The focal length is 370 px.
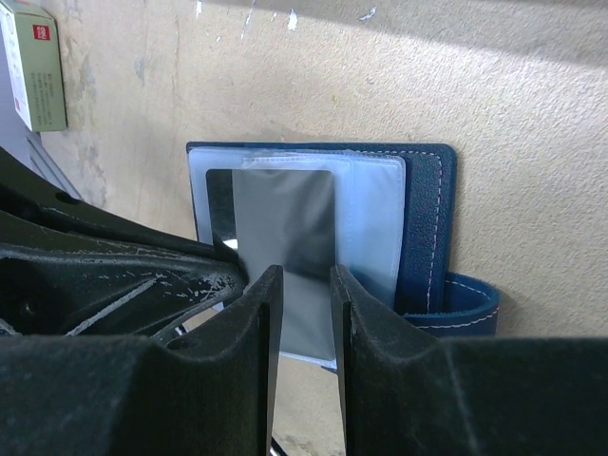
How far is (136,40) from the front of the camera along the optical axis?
0.800 feet

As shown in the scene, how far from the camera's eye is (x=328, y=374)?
182 mm

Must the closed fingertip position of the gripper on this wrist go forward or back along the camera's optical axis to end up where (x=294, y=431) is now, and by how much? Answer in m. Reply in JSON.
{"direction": "forward", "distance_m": 0.067}

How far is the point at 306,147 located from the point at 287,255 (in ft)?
0.15

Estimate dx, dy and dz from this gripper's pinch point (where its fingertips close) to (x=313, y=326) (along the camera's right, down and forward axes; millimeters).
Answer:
(2, 25, 13)

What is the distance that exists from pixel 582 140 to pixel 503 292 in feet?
0.15

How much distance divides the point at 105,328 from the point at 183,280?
0.04m

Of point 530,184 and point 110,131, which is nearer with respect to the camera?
point 530,184

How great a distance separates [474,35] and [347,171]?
54mm

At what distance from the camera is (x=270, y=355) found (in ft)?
0.33

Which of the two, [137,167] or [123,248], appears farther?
[137,167]

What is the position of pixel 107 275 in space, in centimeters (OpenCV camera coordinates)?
(-8.0, 1.7, 14.6)

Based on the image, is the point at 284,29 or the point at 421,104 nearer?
the point at 421,104

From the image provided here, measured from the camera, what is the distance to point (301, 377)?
0.20 m

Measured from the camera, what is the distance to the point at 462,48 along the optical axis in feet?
0.34

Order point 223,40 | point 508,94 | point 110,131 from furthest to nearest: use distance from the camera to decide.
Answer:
point 110,131 → point 223,40 → point 508,94

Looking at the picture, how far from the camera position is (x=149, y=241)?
158 millimetres

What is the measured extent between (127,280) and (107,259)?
0.042ft

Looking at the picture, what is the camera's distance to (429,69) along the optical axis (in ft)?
0.37

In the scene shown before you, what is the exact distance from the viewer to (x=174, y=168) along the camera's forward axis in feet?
0.81

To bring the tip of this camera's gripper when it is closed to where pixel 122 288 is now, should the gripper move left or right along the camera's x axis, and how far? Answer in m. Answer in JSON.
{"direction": "left", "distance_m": 0.075}

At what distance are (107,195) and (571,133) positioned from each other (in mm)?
376

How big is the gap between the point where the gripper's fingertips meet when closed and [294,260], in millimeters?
9

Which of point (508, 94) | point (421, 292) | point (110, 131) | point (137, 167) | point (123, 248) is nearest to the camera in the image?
point (508, 94)

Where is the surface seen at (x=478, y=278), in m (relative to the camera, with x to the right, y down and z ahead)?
(0.052, 0.014, 0.116)

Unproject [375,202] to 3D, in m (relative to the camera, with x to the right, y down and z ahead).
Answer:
(0.022, -0.010, 0.126)

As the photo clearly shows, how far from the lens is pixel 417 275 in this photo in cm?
12.3
